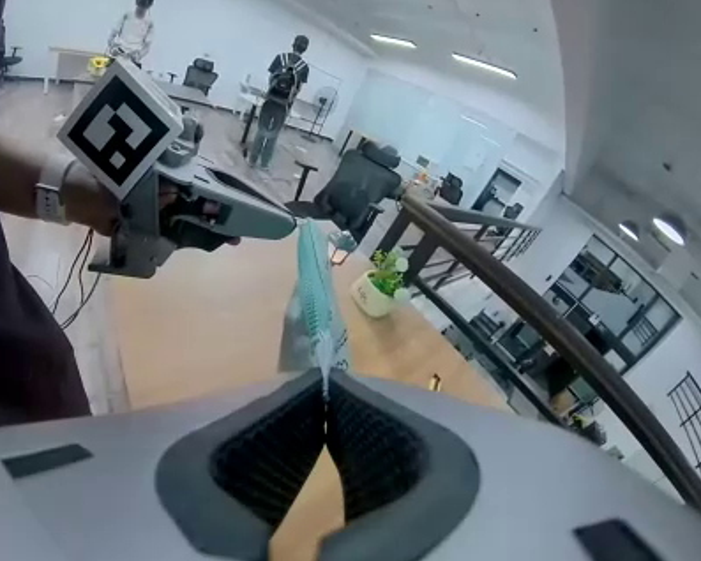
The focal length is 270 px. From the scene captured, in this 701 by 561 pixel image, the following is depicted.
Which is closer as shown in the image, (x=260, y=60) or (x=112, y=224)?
(x=112, y=224)

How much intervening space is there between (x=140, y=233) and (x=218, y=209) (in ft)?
0.237

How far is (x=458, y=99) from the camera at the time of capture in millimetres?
4157

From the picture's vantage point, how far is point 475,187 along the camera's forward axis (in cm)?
448.0

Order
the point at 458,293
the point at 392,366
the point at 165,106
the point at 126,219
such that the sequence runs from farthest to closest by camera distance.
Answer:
the point at 458,293 → the point at 392,366 → the point at 126,219 → the point at 165,106

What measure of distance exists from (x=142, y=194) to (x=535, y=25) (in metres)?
4.769

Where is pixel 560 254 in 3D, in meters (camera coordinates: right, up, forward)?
(4.977, 0.451, 5.475)

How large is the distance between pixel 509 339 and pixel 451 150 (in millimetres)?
5071

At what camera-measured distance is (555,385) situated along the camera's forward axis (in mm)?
5628

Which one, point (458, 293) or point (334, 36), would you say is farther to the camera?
point (334, 36)

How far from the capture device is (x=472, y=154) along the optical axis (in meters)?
4.321

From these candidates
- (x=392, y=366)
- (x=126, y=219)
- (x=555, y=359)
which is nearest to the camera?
(x=126, y=219)

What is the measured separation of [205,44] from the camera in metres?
3.106

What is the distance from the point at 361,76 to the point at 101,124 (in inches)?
259.85

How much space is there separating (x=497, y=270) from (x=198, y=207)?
0.838 meters

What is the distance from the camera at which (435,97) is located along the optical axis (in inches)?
170.22

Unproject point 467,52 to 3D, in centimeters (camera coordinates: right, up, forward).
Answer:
(222.4, 403.6, 359.4)

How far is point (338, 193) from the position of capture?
200.1cm

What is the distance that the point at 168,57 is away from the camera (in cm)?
289.7

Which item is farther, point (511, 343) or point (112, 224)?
point (511, 343)

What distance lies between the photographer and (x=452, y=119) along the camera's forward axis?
14.082ft

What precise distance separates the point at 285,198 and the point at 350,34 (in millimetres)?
4221

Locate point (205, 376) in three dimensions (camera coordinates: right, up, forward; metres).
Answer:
(-0.239, -0.168, 0.409)
